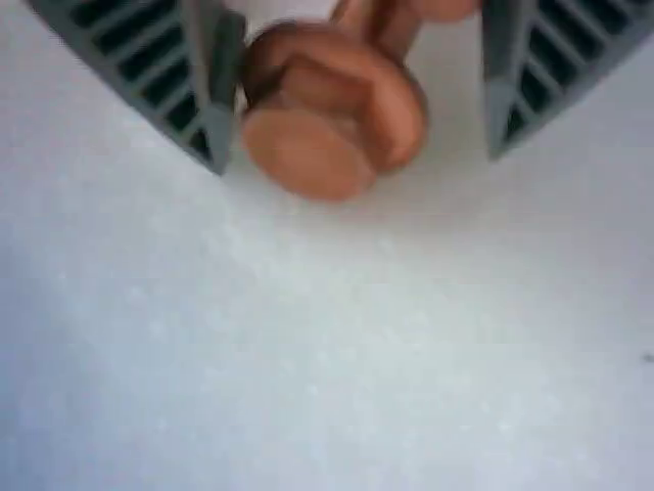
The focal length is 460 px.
What's the depth to the point at (599, 305)? No need to be exact. Tell me briefly. Answer: About 16 cm from the camera.
Of the point at (651, 341) and the point at (639, 230), which is a longer way from the camera? Tell me briefly. Answer: Looks like the point at (651, 341).
Which lies at the greater depth: the point at (575, 288) or the point at (651, 392)? Tell me briefly. Answer: The point at (651, 392) is further.
Is the camera more than 9.3 cm away from the point at (642, 285)? Reply YES or NO. Answer: YES
What is the distance between the camera and the point at (632, 90)? No need to be exact. Tell me briefly. Answer: Maybe 13 cm.
